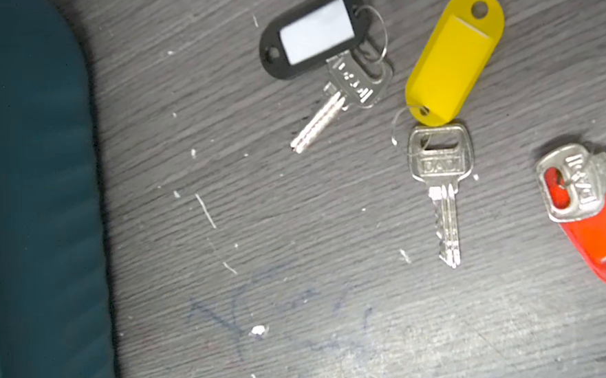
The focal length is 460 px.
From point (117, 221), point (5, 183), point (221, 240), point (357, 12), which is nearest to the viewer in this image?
point (357, 12)

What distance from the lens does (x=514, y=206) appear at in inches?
6.38

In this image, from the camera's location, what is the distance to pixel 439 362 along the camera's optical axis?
19.4cm

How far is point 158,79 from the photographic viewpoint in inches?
8.90

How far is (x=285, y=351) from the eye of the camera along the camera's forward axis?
0.231 m

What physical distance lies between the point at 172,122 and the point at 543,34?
0.537 feet

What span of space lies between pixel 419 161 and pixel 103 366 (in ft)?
0.609

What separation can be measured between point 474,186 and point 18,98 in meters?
0.174

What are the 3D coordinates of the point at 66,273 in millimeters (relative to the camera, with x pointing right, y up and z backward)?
(-95, -32, -234)

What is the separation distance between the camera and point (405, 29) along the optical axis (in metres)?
0.166

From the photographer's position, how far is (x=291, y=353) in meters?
0.229

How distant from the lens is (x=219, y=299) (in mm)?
241

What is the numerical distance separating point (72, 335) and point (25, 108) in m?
0.094

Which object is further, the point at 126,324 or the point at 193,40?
the point at 126,324

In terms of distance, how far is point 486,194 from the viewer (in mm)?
166

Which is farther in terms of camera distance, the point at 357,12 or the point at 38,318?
the point at 38,318

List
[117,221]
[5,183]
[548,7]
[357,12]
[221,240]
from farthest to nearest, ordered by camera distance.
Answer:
1. [117,221]
2. [221,240]
3. [5,183]
4. [357,12]
5. [548,7]

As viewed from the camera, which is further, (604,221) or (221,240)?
(221,240)

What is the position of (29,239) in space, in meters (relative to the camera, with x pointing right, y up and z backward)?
(-0.100, -0.016, -0.214)

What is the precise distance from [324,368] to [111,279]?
0.119m

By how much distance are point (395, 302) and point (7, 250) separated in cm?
14.6

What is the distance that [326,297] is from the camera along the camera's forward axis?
0.697 feet

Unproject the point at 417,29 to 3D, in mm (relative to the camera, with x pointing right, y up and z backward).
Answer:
(43, 55, -164)
